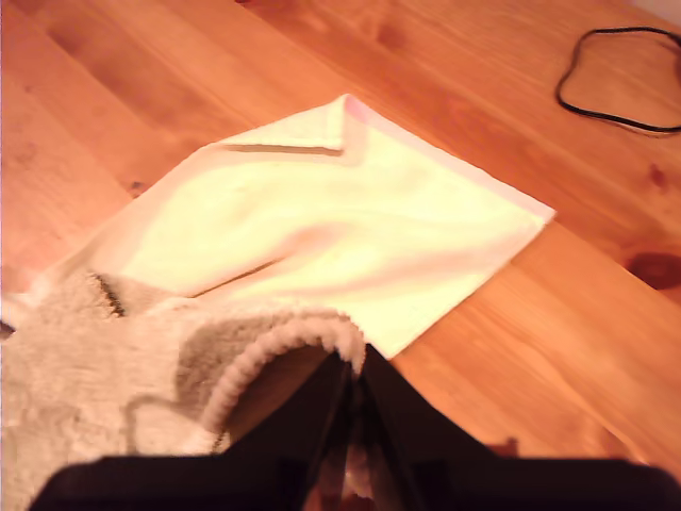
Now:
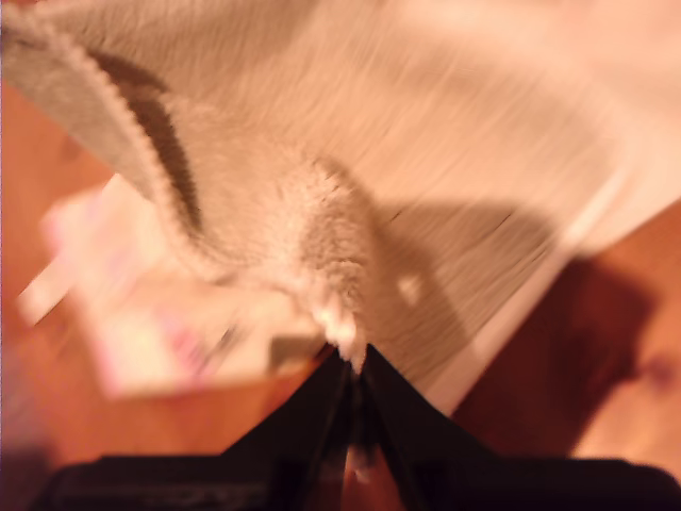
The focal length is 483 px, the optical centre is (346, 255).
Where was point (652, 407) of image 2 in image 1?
hidden
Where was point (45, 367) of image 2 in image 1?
out of view
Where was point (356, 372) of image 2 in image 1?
on the gripper
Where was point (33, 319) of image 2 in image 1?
out of view
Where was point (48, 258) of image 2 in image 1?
out of view
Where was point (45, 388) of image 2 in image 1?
out of view
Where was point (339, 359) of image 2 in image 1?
on the gripper
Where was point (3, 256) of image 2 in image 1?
out of view
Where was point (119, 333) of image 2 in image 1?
out of view
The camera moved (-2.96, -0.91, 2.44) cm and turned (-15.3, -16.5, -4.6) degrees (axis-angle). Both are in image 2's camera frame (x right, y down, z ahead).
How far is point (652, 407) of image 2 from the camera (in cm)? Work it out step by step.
Match in image 1: hidden, so can't triangulate
Depth by eye ≈ 23.2 cm
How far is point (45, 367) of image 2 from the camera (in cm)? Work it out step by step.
Match in image 1: out of view, so can't triangulate
Depth by eye ≈ 33.8 cm
